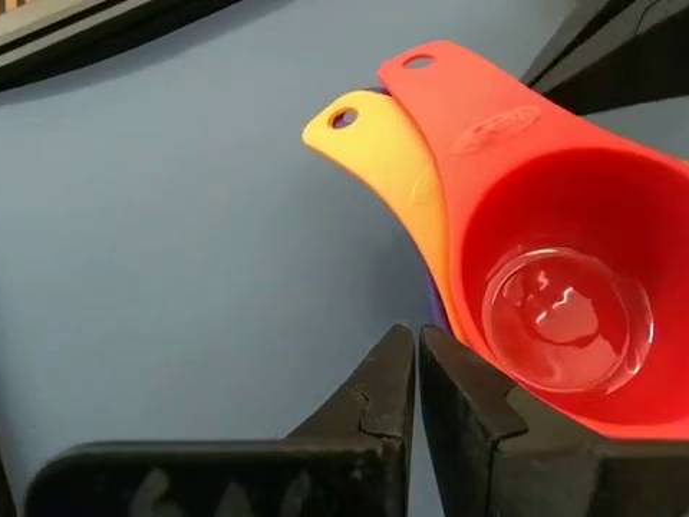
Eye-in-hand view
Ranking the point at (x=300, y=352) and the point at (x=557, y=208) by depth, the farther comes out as the point at (x=300, y=352).
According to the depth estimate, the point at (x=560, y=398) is 12.1 cm from the camera.
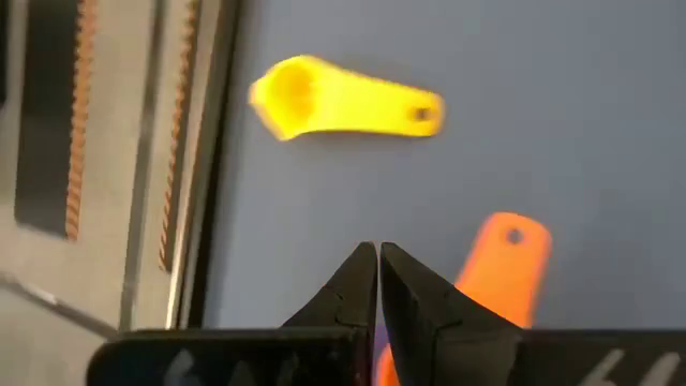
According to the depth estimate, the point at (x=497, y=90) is 21.9 cm from the camera.
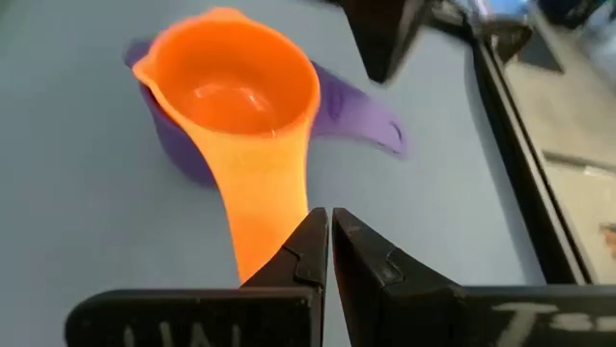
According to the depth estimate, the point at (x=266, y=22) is 26.5 cm from the camera.
